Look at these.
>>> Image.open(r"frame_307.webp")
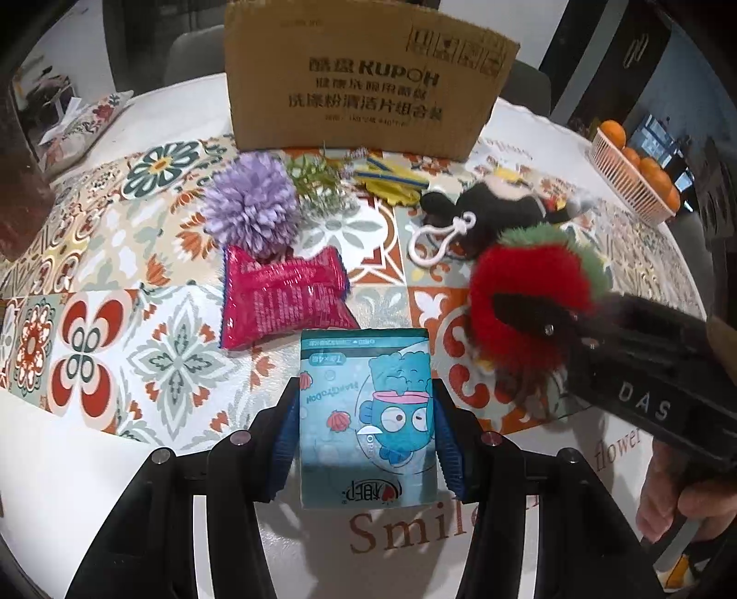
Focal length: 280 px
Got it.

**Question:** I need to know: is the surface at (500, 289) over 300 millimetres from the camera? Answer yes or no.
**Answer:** no

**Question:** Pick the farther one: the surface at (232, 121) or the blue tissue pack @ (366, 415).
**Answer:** the surface at (232, 121)

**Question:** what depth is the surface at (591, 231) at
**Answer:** ~259 millimetres

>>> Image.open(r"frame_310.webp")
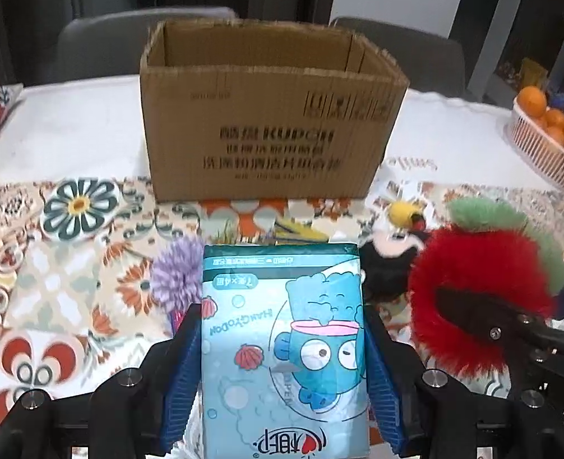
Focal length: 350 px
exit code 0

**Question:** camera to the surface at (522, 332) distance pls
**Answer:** ~96 millimetres

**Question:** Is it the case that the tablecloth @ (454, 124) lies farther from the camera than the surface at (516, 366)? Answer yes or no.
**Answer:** yes

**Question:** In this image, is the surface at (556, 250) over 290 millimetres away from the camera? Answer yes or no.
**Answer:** no

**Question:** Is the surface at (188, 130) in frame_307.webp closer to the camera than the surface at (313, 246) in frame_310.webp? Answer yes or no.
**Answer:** no

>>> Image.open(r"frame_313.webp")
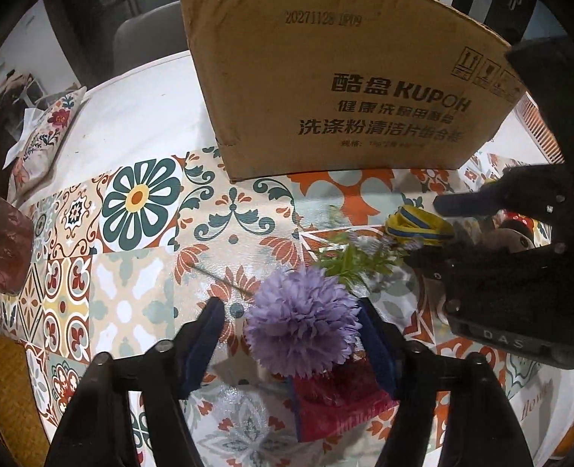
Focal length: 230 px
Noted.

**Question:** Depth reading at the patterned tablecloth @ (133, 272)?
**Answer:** ~151 millimetres

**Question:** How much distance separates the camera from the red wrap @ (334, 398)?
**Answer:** ~97 millimetres

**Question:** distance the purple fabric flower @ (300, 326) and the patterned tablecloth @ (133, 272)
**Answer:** ~140 millimetres

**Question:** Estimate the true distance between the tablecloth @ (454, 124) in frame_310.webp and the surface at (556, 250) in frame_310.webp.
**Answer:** ~519 millimetres

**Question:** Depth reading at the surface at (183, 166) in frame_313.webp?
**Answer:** ~187 millimetres

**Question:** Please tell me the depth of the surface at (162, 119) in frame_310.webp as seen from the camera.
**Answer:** ~265 millimetres

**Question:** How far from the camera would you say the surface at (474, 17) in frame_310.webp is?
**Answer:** ~2237 millimetres

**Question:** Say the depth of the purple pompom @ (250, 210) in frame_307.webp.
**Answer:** ~132 millimetres

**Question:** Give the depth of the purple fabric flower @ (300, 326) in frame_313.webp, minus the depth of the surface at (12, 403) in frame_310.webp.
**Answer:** -94 millimetres

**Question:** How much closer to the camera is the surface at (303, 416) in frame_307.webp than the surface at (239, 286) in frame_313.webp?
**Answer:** 54 millimetres

